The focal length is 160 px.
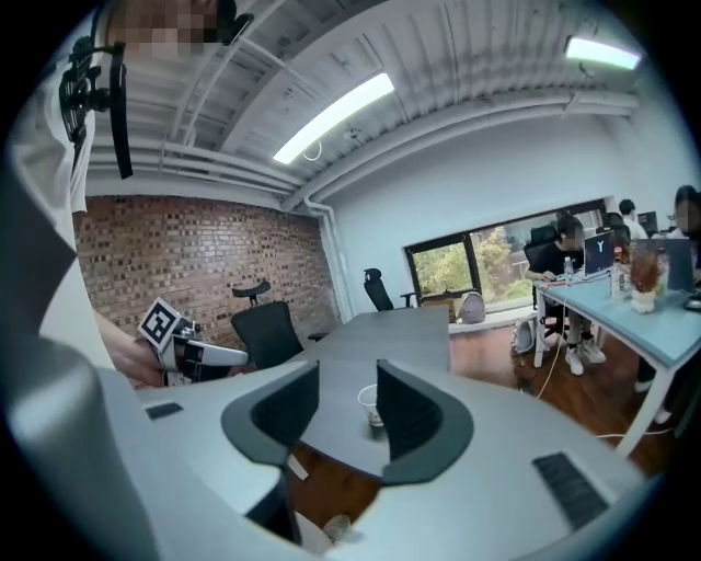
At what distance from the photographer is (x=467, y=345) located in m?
1.51

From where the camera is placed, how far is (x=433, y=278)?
216.9cm

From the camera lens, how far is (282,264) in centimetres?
202.8

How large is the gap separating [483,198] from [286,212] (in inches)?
104.01

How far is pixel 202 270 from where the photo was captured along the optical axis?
1247mm

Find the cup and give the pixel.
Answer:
(369, 403)

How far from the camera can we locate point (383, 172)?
2.10 metres

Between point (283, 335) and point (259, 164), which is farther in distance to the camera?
point (259, 164)

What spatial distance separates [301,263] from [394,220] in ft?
4.69

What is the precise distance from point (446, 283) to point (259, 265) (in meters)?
2.39

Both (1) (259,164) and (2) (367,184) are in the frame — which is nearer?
(1) (259,164)

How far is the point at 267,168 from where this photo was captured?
1538 millimetres

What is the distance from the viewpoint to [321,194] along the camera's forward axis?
2094 millimetres

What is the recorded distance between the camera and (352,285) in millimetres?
2529

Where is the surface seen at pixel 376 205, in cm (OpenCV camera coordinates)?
(34.2, -106.0, 224.0)

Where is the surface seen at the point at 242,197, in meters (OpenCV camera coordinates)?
(-1.340, -1.002, 1.696)

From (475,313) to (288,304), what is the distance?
2.33 metres
